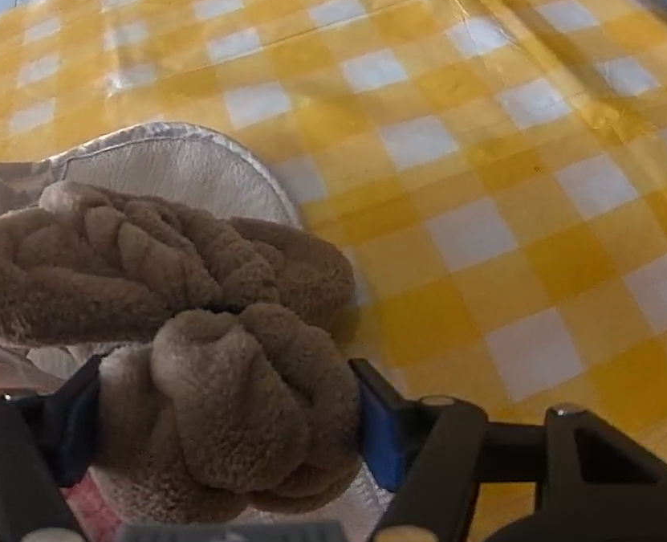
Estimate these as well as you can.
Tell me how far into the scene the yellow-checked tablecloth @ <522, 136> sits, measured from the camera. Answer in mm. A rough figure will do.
Roughly 258 mm
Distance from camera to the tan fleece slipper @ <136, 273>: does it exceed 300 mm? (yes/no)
No
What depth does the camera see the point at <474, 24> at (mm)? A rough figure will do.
Roughly 305 mm
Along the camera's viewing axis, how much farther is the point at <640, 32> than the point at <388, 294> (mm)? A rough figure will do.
Roughly 63 mm
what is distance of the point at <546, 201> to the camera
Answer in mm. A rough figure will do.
Roughly 239 mm
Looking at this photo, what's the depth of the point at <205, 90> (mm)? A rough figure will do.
Roughly 301 mm
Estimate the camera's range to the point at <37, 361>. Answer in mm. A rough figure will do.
Roughly 163 mm
